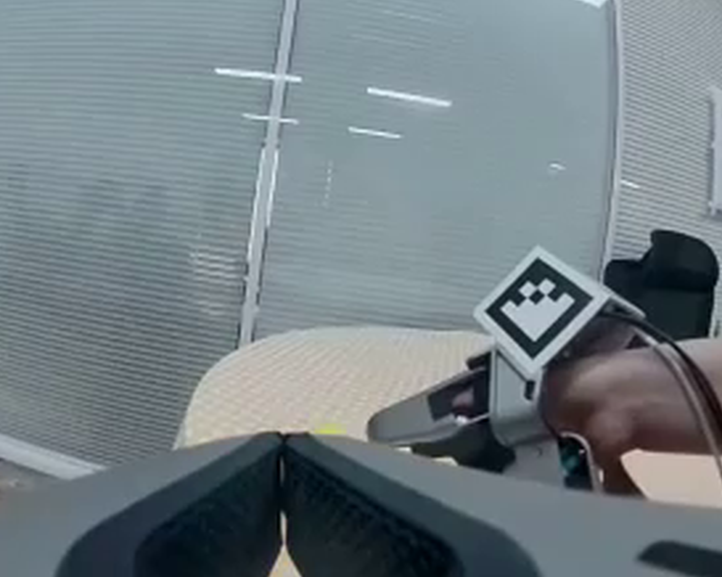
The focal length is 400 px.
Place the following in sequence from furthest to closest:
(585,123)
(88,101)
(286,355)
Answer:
(585,123), (88,101), (286,355)

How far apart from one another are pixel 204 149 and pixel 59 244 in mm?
536

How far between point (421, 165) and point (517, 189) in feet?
1.014

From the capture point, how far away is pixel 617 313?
0.232 m

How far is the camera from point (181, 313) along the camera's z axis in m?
1.066

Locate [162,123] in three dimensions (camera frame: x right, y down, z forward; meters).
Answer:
(-0.543, -0.463, 0.956)

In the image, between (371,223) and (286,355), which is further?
(371,223)

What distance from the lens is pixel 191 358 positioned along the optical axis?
3.596 feet

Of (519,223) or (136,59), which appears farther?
(519,223)

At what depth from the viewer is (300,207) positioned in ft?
3.522

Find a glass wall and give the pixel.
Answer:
(154, 99)

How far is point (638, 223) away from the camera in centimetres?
129.1

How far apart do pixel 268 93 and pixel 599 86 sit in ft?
3.538

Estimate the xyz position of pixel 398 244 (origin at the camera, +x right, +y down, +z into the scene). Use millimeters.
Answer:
(107, -123, 1144)

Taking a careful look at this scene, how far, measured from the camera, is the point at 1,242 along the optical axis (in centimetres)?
91.6

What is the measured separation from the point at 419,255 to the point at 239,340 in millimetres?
570

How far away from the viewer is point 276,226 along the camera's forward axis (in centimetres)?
107.0

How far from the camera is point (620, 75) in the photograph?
1182 millimetres
